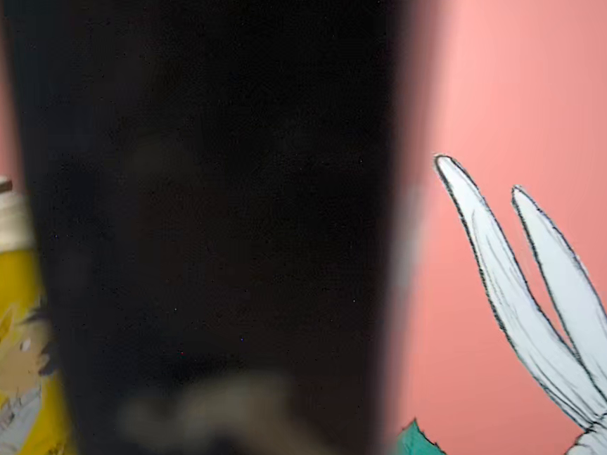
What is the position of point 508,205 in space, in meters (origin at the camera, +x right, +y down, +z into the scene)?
(0.224, -0.019, 0.549)

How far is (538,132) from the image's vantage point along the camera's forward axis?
1.748 feet

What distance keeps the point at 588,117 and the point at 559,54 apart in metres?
0.070

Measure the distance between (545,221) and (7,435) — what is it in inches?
21.50

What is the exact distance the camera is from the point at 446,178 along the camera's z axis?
1.761ft

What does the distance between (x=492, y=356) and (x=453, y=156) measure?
23.8 centimetres

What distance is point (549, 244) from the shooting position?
0.563 metres

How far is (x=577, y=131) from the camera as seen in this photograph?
0.536 metres

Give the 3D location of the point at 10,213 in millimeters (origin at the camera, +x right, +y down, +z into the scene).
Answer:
(-150, -6, 231)

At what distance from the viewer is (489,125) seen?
527mm

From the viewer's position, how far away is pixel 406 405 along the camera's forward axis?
0.601 m

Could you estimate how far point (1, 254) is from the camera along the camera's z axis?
19.9 centimetres

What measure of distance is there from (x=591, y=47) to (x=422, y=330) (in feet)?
1.065

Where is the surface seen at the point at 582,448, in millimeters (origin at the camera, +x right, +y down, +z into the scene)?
(365, 274, 633)

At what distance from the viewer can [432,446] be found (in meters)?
0.618

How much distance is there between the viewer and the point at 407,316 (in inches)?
22.50
